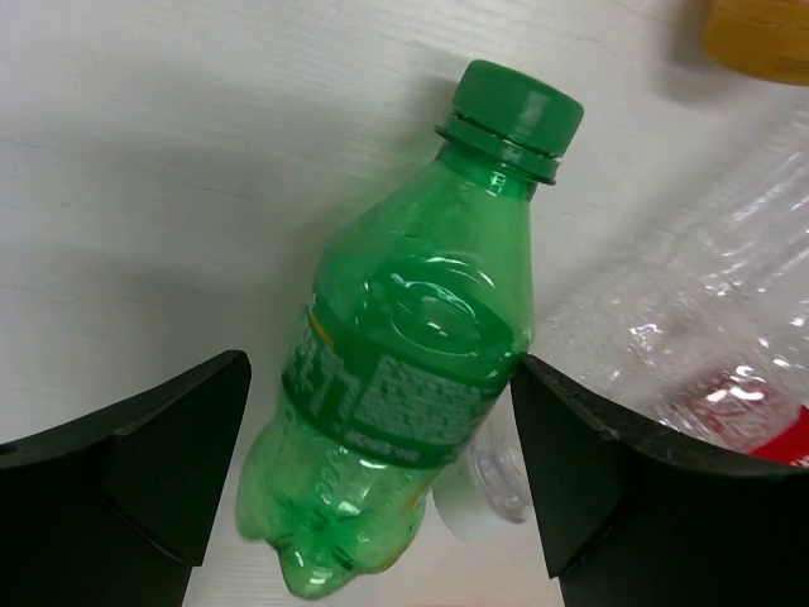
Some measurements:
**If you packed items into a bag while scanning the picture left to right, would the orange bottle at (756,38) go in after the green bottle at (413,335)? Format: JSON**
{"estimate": "yes"}

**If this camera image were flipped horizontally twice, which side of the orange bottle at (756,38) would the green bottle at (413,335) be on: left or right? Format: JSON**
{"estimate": "left"}

